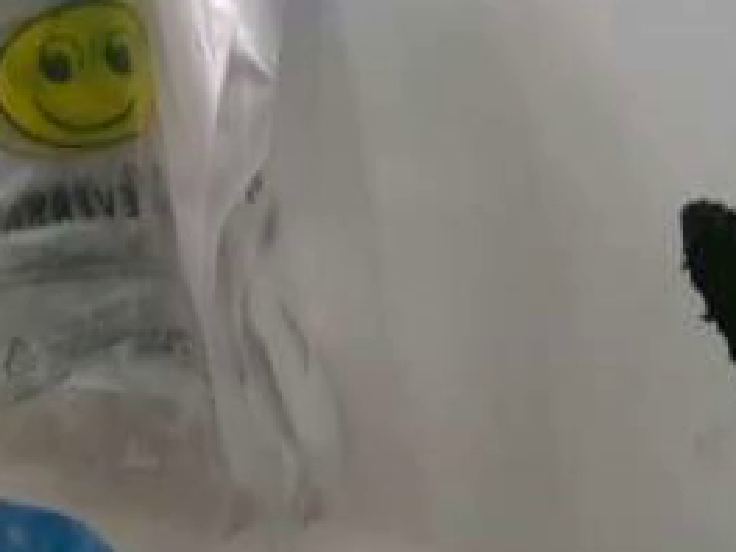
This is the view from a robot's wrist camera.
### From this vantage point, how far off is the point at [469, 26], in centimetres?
50.5 cm.

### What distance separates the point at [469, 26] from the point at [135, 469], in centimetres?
28.2 cm.

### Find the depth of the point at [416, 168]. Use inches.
20.8 in.

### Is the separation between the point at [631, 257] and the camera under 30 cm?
No.

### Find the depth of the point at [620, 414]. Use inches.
22.5 in.

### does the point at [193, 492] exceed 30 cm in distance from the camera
Yes.

